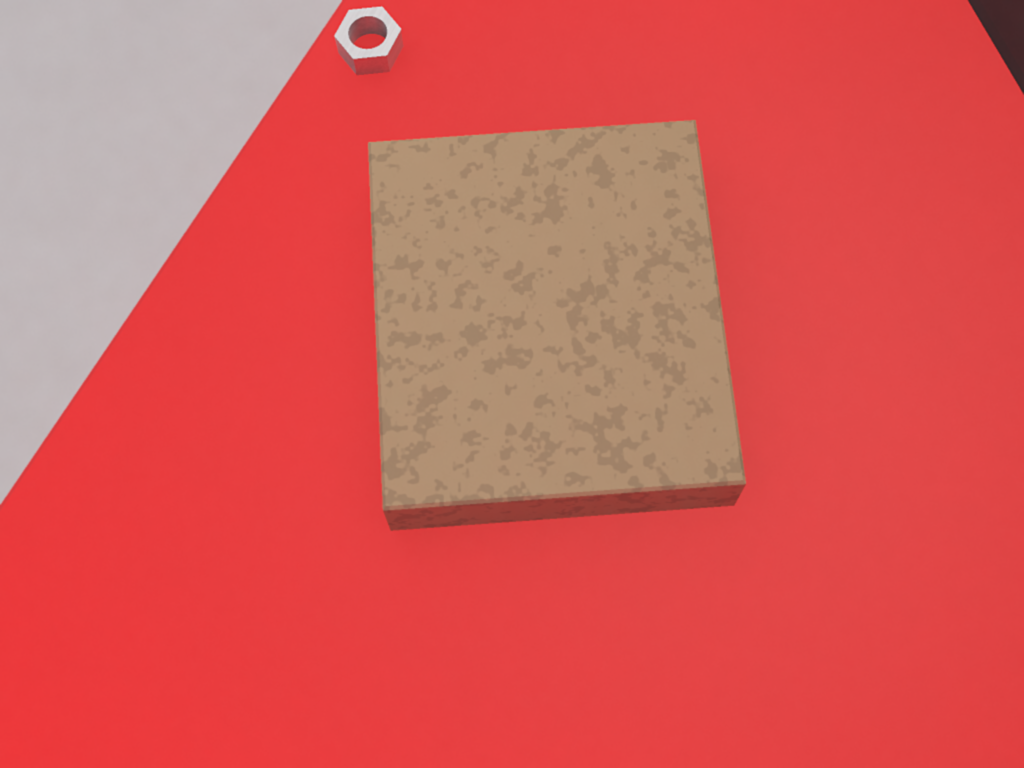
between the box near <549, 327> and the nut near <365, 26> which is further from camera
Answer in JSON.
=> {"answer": "nut"}
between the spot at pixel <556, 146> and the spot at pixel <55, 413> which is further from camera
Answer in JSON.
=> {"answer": "spot at pixel <55, 413>"}
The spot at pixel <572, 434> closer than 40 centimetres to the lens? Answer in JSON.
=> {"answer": true}
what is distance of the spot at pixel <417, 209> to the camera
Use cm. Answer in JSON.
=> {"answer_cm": 34.1}
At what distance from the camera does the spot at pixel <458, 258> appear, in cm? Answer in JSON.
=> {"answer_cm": 33.6}
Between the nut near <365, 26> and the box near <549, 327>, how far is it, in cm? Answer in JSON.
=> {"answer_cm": 11.3}
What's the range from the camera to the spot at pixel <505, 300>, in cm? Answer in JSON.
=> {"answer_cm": 33.2}
